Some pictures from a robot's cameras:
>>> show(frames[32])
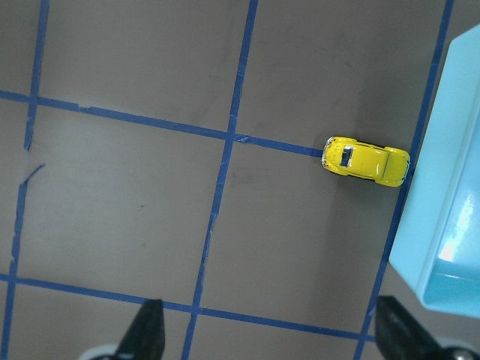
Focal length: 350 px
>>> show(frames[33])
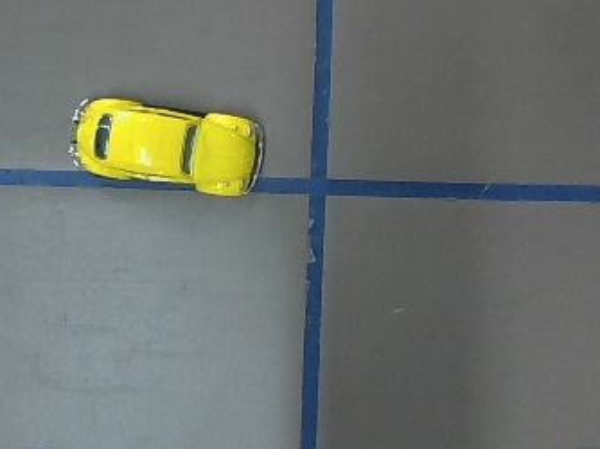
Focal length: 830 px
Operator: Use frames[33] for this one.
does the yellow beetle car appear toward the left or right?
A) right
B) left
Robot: B
